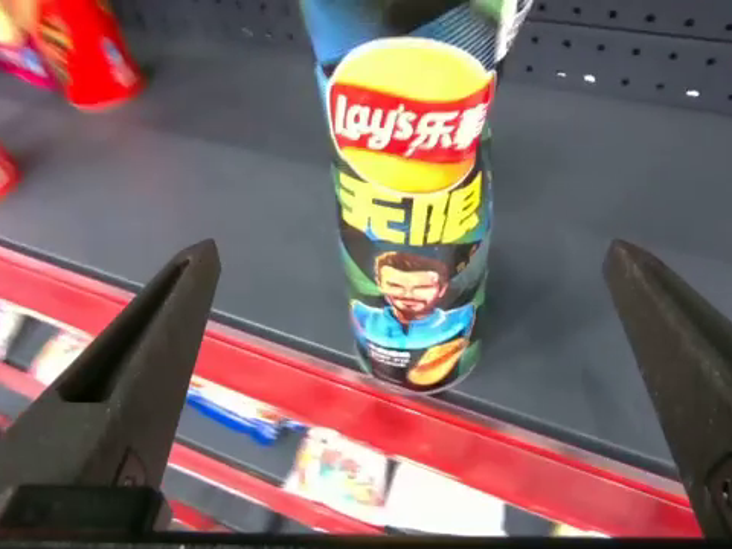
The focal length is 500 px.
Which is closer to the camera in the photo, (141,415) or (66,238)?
(141,415)

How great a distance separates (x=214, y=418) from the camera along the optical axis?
68.2cm

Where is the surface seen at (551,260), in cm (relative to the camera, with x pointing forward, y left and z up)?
(30.3, -11.2, 0.9)

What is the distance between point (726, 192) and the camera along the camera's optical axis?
334 millimetres

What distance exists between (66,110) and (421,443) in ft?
1.370

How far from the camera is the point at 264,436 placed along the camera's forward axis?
0.660 m

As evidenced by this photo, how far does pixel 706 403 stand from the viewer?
0.277 ft

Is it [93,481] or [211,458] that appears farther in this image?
[211,458]

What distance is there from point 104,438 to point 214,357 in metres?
0.215

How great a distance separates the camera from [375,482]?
2.000 ft

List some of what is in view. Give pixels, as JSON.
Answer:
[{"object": "can", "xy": [409, 229]}]

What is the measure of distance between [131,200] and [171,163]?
4.6 cm

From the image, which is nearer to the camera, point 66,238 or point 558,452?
point 558,452

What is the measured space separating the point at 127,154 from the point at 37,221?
8.4 cm

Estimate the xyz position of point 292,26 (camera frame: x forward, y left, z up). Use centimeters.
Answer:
(48.2, 7.0, 23.6)

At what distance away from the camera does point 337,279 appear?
0.300 m

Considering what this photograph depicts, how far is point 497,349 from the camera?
26.3 cm

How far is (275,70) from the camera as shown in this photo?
47.3 cm
